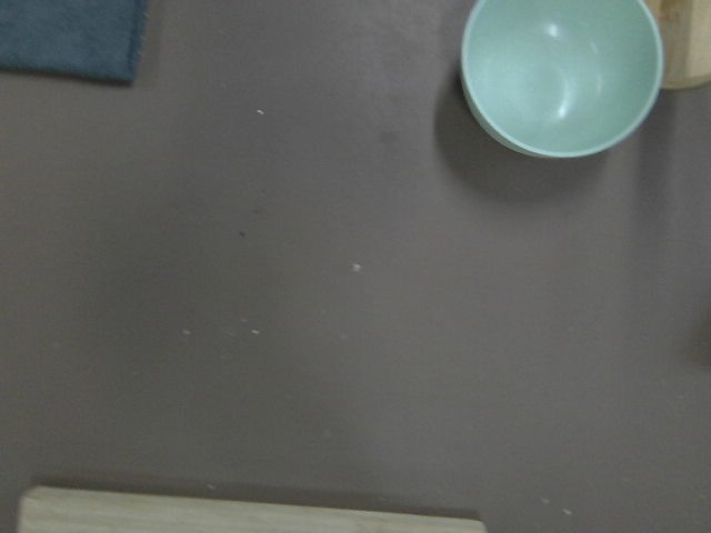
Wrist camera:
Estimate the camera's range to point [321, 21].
385mm
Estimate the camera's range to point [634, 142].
392mm
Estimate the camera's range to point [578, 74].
382mm
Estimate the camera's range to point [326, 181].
383mm
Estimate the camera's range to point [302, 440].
381mm
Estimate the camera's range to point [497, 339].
386mm
